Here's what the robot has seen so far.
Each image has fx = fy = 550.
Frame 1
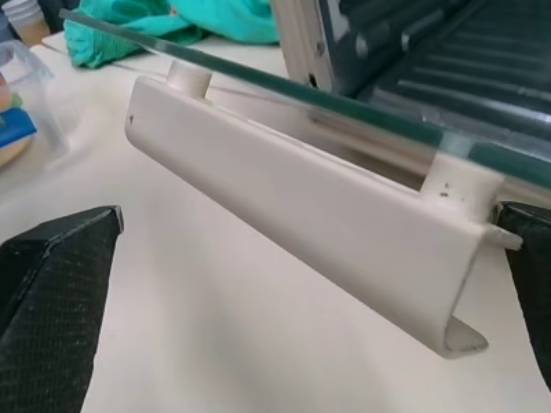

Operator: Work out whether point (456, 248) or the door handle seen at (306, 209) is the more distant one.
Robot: The door handle seen at (306, 209).
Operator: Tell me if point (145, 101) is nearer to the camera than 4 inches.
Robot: No.
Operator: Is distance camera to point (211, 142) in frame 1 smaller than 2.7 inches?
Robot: No.
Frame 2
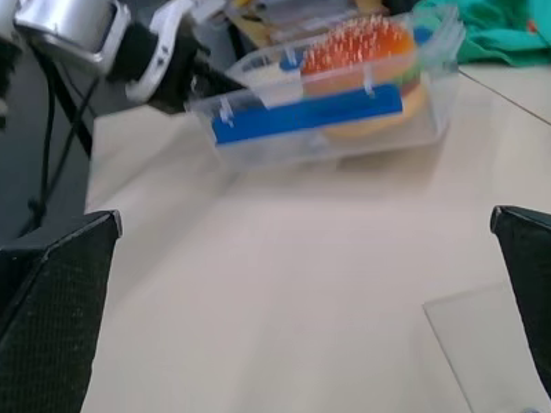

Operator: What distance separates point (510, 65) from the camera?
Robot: 20.0 inches.
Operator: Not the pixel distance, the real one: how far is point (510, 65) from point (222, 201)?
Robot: 11.9 inches.
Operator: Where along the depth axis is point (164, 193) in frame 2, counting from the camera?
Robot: 19.1 inches.
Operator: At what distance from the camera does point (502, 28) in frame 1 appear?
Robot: 12.2 inches.
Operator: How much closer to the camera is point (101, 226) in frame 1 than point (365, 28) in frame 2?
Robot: 12.7 inches.
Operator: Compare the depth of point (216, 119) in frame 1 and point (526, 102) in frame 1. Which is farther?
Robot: Point (526, 102) in frame 1.
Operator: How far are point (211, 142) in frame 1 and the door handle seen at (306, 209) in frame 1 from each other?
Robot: 1.4 inches.
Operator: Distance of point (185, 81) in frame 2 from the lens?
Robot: 17.8 inches.
